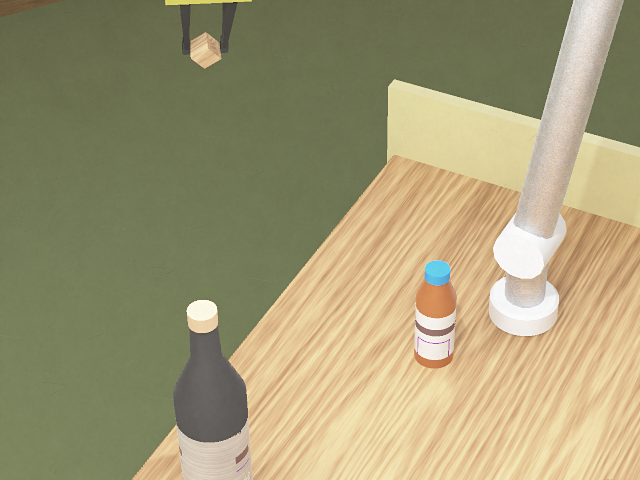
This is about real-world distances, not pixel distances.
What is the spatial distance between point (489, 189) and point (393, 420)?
46.3 centimetres

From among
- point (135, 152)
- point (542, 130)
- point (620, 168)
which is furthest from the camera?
point (135, 152)

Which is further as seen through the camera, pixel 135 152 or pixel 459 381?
pixel 135 152

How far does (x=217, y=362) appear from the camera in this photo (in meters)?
1.473

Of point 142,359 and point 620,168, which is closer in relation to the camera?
point 620,168

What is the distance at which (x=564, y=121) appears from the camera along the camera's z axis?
162.5 cm

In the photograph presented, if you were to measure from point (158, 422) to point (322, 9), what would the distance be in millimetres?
1524

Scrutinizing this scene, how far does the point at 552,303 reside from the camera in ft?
6.005

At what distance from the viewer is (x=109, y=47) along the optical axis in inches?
149.96

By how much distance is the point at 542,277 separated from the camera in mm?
1800

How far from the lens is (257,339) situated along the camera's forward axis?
1.840 m

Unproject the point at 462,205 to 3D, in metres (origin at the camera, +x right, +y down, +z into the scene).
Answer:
(0.198, -0.048, 2.037)

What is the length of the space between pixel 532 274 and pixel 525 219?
74 mm

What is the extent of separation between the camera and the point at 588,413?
68.29 inches

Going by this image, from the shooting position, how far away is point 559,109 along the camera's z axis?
5.309 ft

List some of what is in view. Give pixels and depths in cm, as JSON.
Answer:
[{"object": "cube", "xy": [205, 50], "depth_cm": 185.5}]

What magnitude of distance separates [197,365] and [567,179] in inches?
19.89

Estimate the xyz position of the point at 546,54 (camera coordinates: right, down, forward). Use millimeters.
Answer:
(579, -474, 3748)
